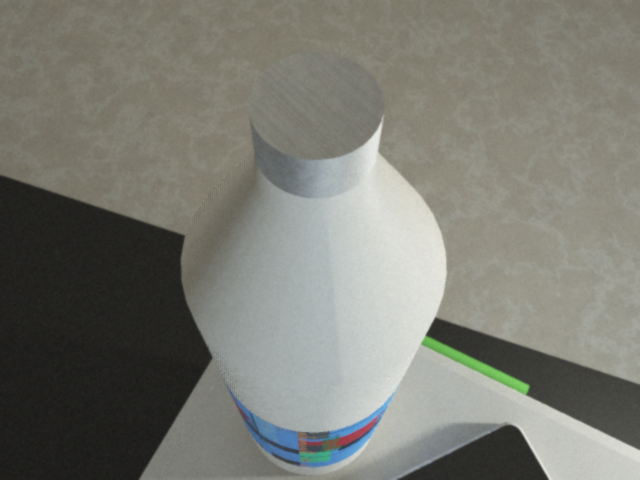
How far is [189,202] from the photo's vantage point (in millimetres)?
1654

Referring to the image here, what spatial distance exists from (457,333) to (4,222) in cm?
62.9

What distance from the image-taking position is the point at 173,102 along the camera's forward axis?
5.915 feet

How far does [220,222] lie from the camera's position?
6.96 inches

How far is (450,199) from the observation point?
5.479 ft

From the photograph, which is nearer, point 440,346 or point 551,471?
point 551,471

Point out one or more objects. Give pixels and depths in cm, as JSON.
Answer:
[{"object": "bottle", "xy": [313, 266], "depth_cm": 16.1}]

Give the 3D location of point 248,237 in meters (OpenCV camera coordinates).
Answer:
(-0.019, -0.001, 0.165)

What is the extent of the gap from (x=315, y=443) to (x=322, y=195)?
0.172 metres

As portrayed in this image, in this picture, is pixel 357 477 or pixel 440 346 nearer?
pixel 357 477

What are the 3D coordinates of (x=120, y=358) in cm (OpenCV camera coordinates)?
(-24.8, 14.7, 77.5)

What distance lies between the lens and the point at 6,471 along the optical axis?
0.713 metres

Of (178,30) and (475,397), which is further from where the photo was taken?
(178,30)

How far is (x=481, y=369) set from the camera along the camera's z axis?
512 millimetres

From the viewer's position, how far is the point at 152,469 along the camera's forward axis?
1.296ft

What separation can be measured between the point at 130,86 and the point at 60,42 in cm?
28.9

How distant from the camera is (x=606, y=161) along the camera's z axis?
173.3 cm

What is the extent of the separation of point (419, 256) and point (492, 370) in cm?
36.1
